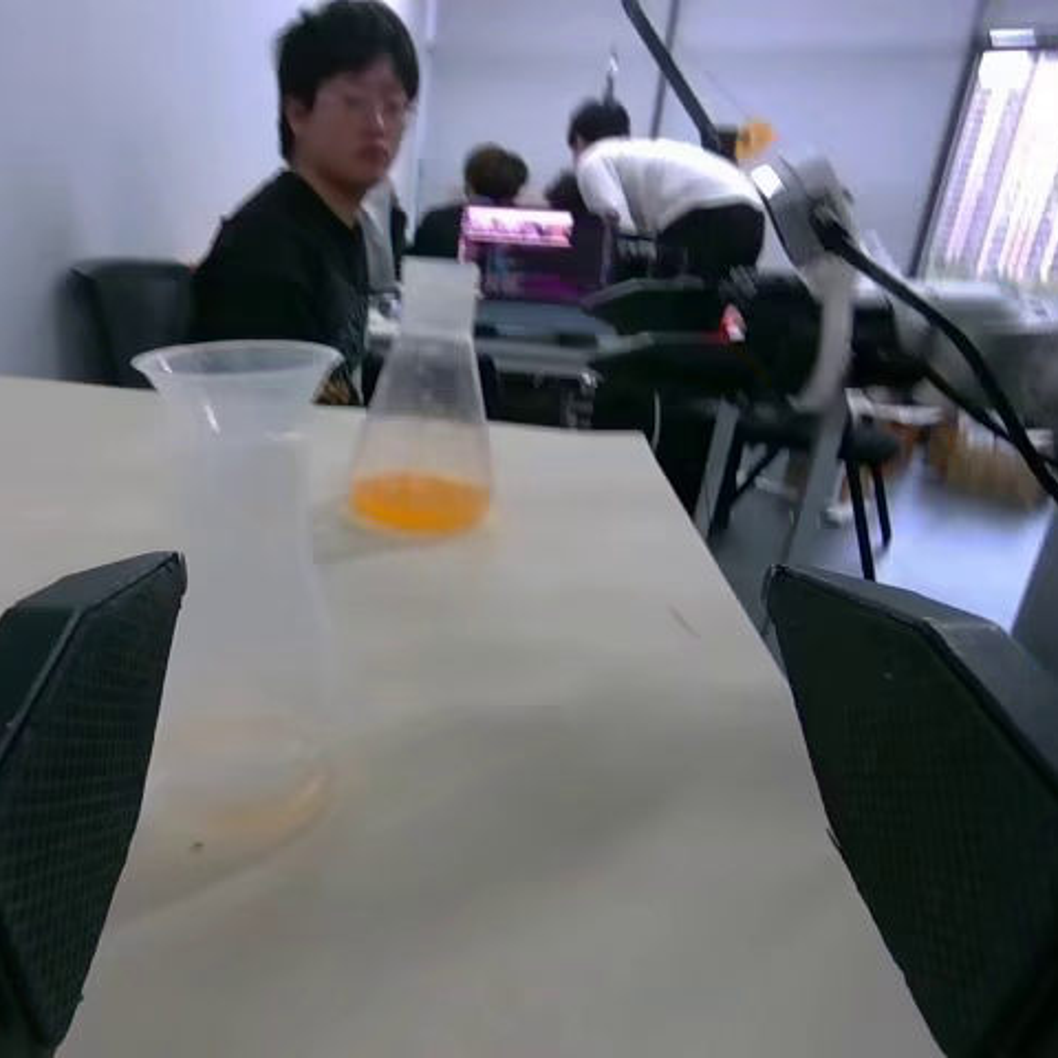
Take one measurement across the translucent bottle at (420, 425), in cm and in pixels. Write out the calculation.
Physical size ≈ 15.9 cm
Edge pixels: (420, 258), (420, 534)
Apparent size = 534 - 258 = 276 px
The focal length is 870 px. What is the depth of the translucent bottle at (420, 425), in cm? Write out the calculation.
Distance = focal length · physical size / apparent size = 870 · 15.9 / 276 = 50.1 cm
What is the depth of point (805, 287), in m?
0.372
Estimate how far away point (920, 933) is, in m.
0.073
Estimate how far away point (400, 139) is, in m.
1.039
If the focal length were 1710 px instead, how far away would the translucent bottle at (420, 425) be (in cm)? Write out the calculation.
Distance = focal length · physical size / apparent size = 1710 · 15.9 / 276 = 98.5 cm
